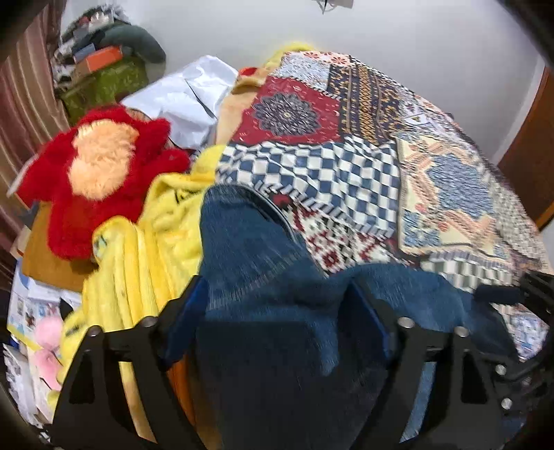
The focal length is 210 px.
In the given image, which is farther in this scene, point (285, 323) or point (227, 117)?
point (227, 117)

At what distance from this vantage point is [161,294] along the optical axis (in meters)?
0.135

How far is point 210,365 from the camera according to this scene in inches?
3.51

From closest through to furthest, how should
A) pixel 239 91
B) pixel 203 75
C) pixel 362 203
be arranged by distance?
pixel 362 203, pixel 239 91, pixel 203 75

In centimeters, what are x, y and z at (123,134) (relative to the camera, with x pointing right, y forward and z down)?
(-25.0, 25.5, -14.3)

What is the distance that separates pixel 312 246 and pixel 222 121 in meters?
0.255

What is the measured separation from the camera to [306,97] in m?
0.355

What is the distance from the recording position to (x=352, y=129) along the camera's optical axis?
0.334 m

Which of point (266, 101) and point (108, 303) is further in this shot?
point (266, 101)

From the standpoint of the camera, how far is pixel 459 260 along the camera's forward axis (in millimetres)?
172

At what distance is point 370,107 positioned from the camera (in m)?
0.366

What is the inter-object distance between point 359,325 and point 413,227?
18.4 cm

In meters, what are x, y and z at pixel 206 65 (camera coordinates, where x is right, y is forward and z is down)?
(-0.238, 0.534, -0.525)

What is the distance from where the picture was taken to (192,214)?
0.224 m

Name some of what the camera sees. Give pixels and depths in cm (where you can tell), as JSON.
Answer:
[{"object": "white cloth", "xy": [187, 100], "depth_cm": 47.2}, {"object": "patchwork bedspread", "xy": [346, 173], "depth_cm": 24.1}, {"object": "yellow blanket", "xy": [152, 249], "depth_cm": 16.5}, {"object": "red plush toy", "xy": [100, 180], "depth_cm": 21.5}, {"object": "cluttered shelf", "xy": [104, 69]}]

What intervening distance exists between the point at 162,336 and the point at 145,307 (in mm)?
82

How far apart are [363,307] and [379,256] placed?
0.475ft

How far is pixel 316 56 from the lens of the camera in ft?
1.453
